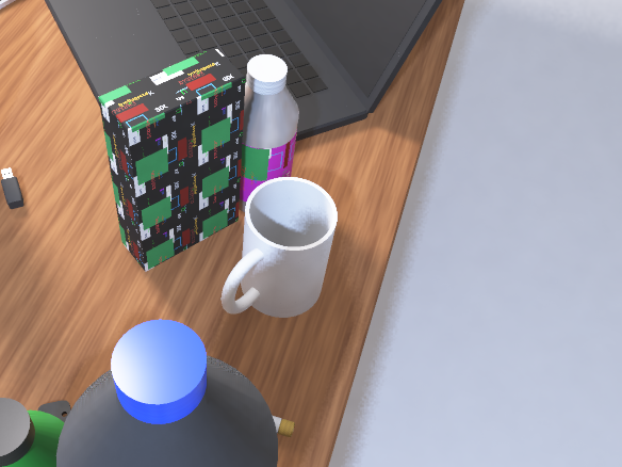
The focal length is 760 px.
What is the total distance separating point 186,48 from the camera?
768 millimetres

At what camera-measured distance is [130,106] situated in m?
0.503

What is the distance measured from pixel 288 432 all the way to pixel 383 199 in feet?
0.803

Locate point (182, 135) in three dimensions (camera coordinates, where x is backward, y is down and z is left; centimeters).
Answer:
(-53.2, -6.8, 8.9)

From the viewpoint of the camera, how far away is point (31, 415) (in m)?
0.402

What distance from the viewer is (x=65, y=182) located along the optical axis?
670 millimetres

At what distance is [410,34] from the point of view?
2.277 ft

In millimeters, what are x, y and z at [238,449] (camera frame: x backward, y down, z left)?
(-280, 80, 27)

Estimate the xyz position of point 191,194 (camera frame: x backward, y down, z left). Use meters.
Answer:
(-0.589, -0.030, 0.092)

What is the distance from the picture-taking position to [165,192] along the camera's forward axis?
565 mm

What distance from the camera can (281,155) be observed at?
0.617 meters

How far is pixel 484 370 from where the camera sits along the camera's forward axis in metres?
1.354

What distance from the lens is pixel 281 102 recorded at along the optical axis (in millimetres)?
586
